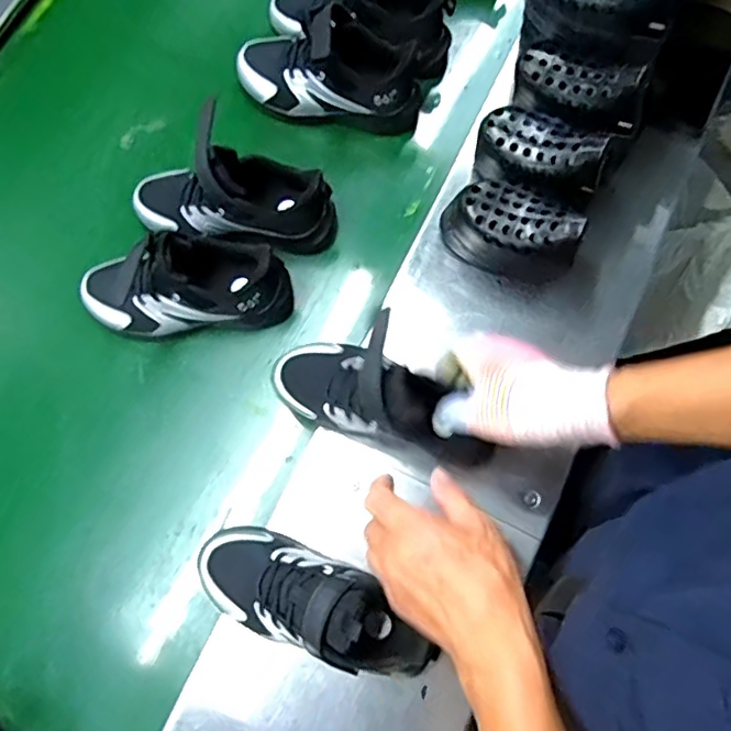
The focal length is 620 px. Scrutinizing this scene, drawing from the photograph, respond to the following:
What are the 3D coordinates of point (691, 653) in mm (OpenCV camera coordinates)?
(148, 131, 283)

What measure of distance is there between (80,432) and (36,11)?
1.699ft

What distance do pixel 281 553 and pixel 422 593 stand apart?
0.530 feet

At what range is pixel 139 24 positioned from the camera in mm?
758

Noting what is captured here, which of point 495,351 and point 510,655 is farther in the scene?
point 495,351

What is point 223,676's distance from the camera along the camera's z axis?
0.552 meters

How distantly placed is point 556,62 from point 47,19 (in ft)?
1.994

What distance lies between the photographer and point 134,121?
73.1 cm

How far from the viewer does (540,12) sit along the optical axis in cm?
63.3

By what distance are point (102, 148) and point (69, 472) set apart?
1.236ft

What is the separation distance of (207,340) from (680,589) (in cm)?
50.3

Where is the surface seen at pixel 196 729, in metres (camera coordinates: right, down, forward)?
(-0.147, 0.315, 0.539)

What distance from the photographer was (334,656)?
0.477m

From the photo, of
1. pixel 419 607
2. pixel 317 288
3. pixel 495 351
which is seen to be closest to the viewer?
pixel 419 607

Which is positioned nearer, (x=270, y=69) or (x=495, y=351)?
(x=495, y=351)

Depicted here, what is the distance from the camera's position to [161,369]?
66.3 centimetres

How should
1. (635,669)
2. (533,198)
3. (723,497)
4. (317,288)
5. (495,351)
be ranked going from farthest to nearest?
(317,288)
(533,198)
(495,351)
(723,497)
(635,669)

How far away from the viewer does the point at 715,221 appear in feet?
3.418

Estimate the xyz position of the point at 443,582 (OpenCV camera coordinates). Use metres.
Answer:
(0.050, 0.139, 0.399)

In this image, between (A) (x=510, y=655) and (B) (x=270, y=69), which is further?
(B) (x=270, y=69)

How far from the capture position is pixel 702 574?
0.322 m

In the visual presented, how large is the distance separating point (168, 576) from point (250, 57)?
1.864 feet

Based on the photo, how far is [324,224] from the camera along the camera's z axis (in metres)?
0.665
